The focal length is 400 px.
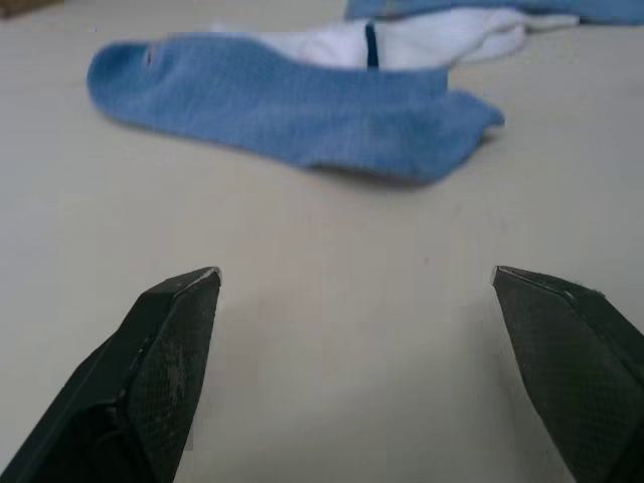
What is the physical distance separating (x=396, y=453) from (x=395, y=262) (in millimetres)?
54

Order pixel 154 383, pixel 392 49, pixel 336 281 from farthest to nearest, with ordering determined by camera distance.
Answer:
pixel 392 49 → pixel 336 281 → pixel 154 383

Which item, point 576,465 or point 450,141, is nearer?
point 576,465

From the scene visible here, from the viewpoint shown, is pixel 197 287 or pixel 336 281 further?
pixel 336 281

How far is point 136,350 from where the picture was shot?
0.203ft

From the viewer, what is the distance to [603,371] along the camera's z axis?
6.2cm

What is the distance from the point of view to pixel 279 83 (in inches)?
7.48

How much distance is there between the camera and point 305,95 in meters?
0.185

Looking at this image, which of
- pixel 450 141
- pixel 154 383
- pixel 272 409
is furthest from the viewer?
pixel 450 141

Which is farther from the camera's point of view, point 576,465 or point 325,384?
point 325,384

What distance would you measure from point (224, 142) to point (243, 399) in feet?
0.379

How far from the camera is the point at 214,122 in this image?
6.86 inches

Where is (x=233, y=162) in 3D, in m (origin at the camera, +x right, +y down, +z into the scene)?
(-0.036, -0.032, 0.162)

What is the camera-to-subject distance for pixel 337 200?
0.143 m

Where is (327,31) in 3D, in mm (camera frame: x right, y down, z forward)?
(3, -122, 230)

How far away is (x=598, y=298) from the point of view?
70 mm

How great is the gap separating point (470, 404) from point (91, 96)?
0.683ft

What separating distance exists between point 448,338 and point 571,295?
36mm

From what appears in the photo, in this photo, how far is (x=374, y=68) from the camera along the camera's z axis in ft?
0.679

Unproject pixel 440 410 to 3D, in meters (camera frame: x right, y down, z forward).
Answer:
(0.026, 0.038, 0.089)

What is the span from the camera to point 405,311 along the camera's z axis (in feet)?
0.356

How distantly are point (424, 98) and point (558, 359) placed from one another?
0.136m

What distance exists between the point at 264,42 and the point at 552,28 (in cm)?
19.1
